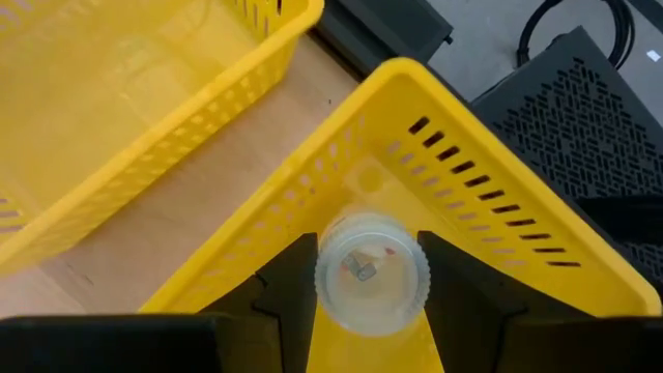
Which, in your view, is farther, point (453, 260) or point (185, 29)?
point (185, 29)

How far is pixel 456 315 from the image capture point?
7.7 cm

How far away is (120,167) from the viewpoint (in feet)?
0.298

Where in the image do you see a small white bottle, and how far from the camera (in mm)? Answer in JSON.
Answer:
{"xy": [370, 279], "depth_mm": 89}

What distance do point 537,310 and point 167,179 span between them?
144 mm

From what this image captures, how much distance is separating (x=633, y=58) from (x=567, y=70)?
0.969m

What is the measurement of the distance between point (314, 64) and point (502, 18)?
1.194 metres

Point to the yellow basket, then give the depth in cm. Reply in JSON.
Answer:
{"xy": [487, 197], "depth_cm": 12.1}

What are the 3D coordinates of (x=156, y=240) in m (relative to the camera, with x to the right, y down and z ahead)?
(-0.078, 0.022, 0.147)

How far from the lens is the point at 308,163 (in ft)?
0.323

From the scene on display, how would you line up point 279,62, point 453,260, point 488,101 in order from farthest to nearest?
point 488,101 → point 279,62 → point 453,260

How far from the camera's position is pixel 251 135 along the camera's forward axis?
0.497 feet

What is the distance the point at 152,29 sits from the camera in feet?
0.484

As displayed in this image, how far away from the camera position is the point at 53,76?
14.3cm

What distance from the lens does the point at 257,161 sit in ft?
0.497

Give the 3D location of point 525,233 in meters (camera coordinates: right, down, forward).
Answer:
(0.069, 0.016, 0.119)

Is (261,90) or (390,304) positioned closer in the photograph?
(390,304)

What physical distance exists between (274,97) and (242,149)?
0.090ft

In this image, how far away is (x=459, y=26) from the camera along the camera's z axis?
107.0cm
